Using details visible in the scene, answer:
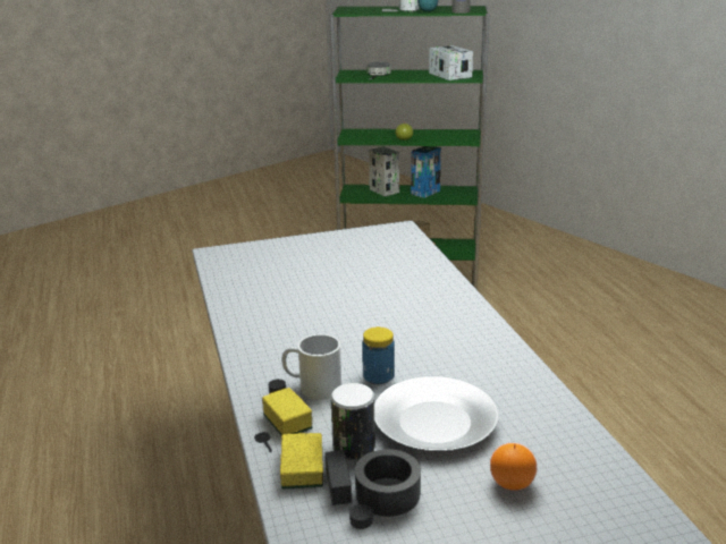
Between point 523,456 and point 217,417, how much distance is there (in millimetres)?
1496

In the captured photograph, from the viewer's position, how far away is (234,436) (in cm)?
250.5

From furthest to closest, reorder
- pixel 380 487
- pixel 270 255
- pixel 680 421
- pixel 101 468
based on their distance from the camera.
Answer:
pixel 680 421, pixel 101 468, pixel 270 255, pixel 380 487

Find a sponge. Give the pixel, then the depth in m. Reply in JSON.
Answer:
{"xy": [287, 411], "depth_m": 1.454}

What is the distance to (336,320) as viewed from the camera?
1.836 metres

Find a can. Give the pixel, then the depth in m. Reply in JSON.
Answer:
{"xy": [353, 421], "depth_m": 1.356}

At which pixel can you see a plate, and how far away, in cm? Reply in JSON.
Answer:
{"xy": [436, 413], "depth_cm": 150.4}

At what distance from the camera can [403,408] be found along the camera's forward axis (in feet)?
4.977

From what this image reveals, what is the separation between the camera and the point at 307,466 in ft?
4.367

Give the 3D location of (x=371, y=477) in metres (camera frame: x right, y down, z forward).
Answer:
(0.014, 0.335, 1.337)

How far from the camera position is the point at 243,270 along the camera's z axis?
6.823 feet

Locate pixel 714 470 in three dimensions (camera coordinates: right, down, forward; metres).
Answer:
(0.990, 0.562, 2.320)

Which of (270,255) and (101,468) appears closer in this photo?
(270,255)

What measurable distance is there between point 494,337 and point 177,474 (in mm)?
1098

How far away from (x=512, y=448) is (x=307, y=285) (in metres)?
0.824

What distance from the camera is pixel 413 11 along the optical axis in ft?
9.086

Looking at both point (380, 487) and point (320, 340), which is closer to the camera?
point (380, 487)

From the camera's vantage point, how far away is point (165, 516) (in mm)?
2198

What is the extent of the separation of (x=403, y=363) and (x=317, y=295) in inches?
14.26

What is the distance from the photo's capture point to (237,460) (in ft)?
7.880
